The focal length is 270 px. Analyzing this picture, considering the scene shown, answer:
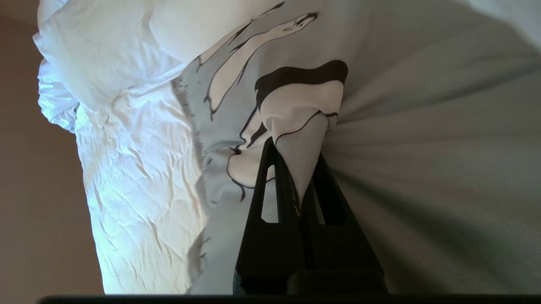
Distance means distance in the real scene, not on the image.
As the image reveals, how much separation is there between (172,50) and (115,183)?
0.663 meters

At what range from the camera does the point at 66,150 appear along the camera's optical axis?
2114mm

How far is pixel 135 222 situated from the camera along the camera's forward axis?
1.033m

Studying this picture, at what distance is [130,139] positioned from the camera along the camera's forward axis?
1.085m

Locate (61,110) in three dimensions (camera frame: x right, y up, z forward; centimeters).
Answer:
(-104.3, 20.9, 135.3)

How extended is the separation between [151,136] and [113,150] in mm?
277

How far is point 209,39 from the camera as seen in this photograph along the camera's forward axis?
0.627m

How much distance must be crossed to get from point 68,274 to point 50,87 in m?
1.255

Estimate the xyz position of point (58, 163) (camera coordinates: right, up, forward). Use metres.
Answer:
(-1.586, -0.077, 2.030)

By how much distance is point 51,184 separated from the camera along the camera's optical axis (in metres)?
1.937

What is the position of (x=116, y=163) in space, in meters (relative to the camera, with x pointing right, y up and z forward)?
(-0.642, -0.045, 1.139)

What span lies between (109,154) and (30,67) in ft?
5.681

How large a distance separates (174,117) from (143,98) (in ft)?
0.681

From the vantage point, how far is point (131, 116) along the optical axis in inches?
42.75

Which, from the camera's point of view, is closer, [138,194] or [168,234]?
[168,234]

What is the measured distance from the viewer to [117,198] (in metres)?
1.118

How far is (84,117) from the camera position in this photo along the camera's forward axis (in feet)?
4.345

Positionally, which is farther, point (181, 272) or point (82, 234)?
point (82, 234)

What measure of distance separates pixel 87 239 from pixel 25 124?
0.948m

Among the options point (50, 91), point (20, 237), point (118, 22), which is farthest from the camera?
point (20, 237)

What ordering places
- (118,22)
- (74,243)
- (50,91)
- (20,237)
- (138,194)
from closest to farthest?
(118,22) < (138,194) < (50,91) < (20,237) < (74,243)

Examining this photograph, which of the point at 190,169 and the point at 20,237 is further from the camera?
the point at 20,237

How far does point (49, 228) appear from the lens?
5.974ft
